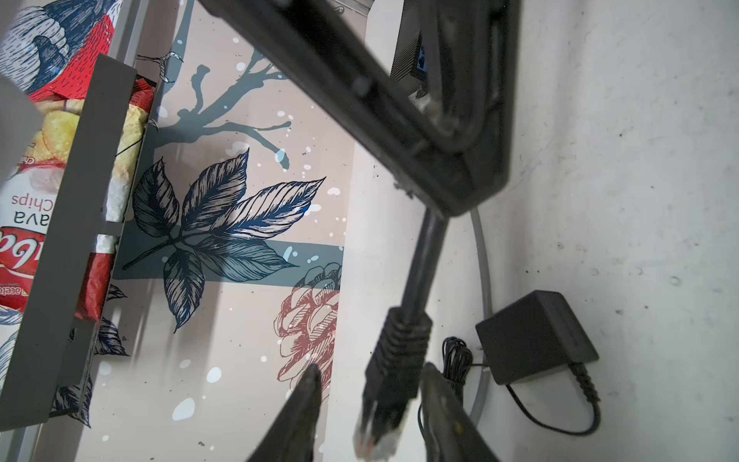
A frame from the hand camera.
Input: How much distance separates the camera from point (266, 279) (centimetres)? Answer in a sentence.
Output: The distance between the camera and point (266, 279) comes out to 51.4 centimetres.
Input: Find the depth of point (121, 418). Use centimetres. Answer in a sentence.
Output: The distance between the lens and point (121, 418) is 40.8 centimetres.
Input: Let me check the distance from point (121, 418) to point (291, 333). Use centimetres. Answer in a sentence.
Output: distance from point (121, 418) to point (291, 333) is roughly 27.3 centimetres
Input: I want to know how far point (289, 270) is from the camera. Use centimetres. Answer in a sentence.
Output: Point (289, 270) appears at a camera distance of 53.2 centimetres.
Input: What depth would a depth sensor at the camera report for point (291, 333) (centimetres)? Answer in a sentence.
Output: Looking through the camera, point (291, 333) is about 51.8 centimetres away.
